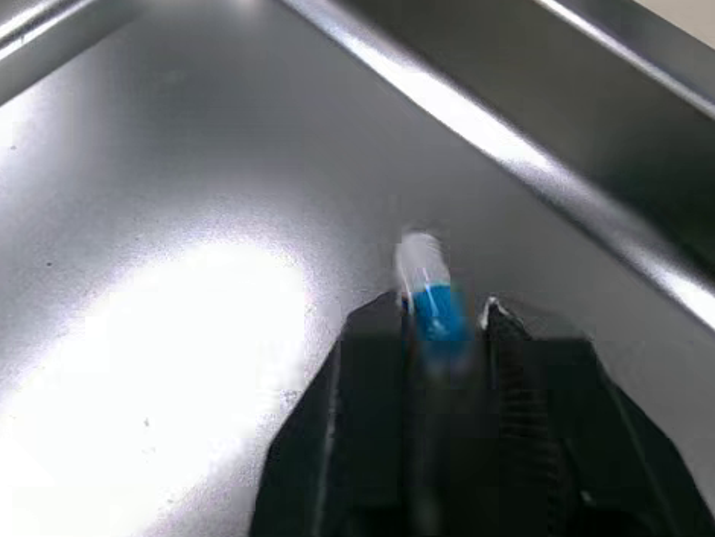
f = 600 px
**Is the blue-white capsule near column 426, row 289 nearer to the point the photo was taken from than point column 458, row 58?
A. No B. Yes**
B. Yes

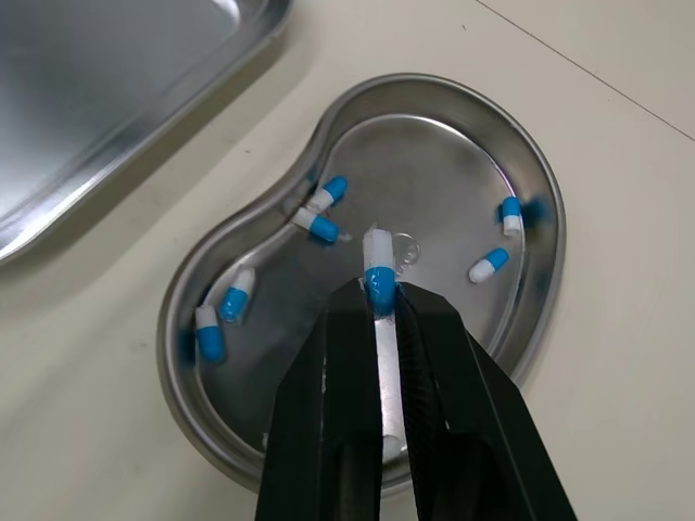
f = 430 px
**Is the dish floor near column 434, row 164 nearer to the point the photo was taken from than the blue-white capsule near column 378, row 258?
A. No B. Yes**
A. No

